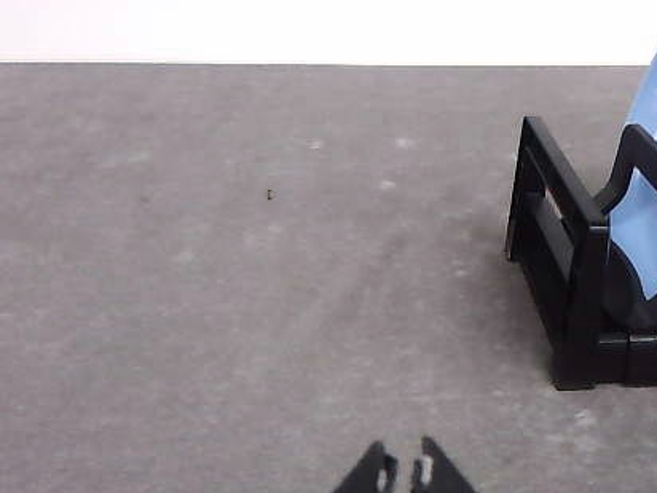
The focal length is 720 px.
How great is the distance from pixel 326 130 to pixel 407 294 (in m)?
0.235

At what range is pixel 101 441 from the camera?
0.285 meters

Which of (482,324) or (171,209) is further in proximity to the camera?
(171,209)

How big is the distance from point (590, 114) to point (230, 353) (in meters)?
0.403

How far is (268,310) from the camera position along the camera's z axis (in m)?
0.359

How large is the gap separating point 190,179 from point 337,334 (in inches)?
7.86

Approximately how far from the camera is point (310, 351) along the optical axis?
1.080 ft

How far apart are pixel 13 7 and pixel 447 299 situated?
0.539 meters

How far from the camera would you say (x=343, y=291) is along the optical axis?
373 mm

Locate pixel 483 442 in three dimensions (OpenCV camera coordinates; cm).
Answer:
(6.1, 7.7, 27.6)

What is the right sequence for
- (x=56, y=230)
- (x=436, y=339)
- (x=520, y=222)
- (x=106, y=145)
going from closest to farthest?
(x=436, y=339) < (x=520, y=222) < (x=56, y=230) < (x=106, y=145)

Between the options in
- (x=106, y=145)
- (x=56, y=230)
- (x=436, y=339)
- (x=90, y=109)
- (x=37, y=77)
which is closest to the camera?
(x=436, y=339)

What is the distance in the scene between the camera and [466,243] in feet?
1.355

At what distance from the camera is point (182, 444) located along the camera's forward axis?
0.282 m

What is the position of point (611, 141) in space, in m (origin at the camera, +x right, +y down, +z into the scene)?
(0.217, -0.081, 0.543)

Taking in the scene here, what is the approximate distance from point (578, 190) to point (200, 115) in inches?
14.80

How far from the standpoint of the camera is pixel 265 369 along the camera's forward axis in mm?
320

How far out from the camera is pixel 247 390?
0.308 metres

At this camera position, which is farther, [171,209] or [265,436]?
[171,209]

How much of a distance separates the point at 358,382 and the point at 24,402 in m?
0.135

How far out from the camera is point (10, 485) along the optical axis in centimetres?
26.8

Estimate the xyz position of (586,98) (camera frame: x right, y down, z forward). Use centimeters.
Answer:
(22.7, -13.1, 63.0)

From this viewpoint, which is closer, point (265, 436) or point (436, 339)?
point (265, 436)
